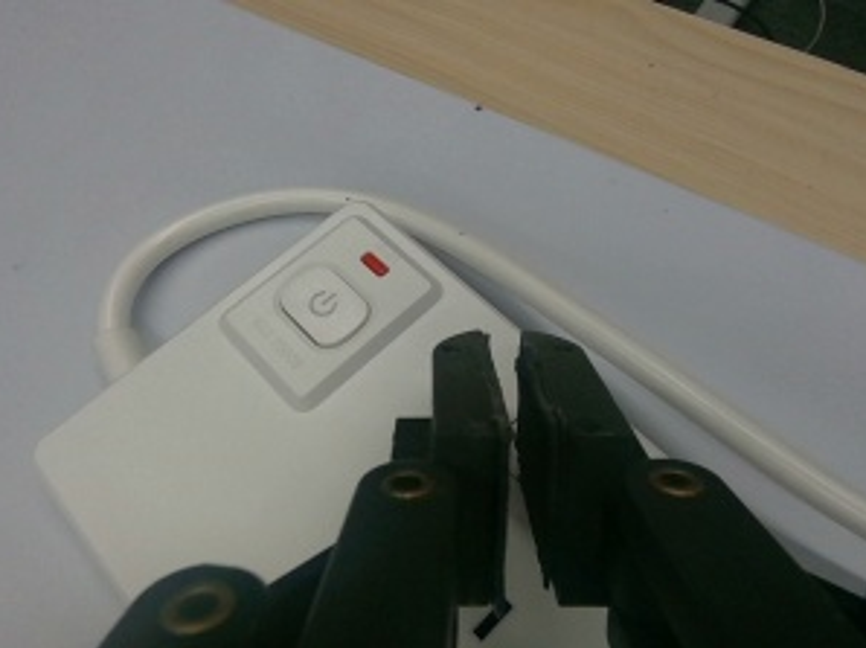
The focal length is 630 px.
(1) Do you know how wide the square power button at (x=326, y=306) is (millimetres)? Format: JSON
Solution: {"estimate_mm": 12}
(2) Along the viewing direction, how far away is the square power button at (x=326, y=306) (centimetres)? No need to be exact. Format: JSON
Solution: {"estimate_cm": 13}
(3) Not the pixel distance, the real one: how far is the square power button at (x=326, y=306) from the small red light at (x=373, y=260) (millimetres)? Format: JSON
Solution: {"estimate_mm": 14}
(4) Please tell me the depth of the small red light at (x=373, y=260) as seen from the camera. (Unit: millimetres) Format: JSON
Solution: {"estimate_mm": 132}
